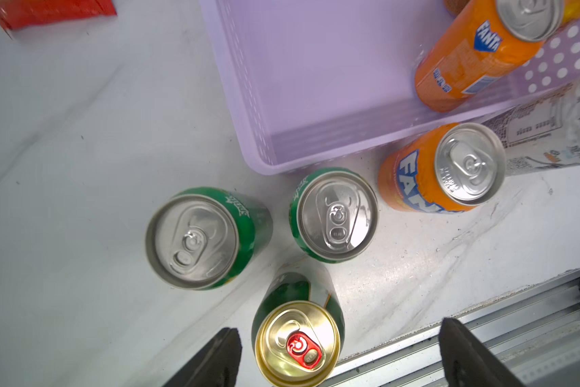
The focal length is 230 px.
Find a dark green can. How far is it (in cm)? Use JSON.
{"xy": [209, 230], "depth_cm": 14.0}
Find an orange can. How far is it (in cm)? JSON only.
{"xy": [443, 175], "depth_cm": 15.7}
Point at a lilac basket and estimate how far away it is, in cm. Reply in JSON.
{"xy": [316, 63], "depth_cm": 25.3}
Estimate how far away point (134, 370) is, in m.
0.238
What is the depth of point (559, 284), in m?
0.301
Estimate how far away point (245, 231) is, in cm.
14.8
